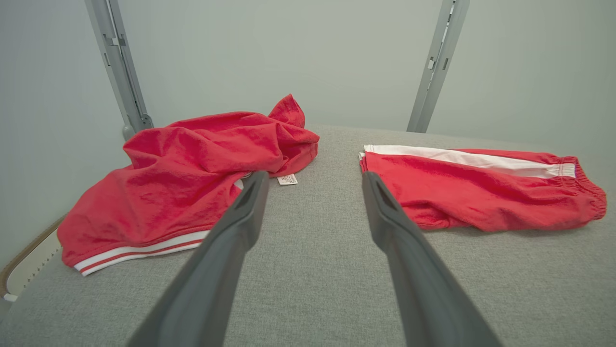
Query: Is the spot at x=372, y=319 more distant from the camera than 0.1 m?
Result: yes
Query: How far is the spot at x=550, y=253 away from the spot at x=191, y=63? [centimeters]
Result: 95.0 cm
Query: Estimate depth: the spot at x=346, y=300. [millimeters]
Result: 216 mm
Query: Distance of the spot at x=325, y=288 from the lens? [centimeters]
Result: 22.3 cm
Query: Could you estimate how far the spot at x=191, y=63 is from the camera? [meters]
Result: 0.773 m
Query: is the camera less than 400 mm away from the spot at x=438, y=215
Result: yes
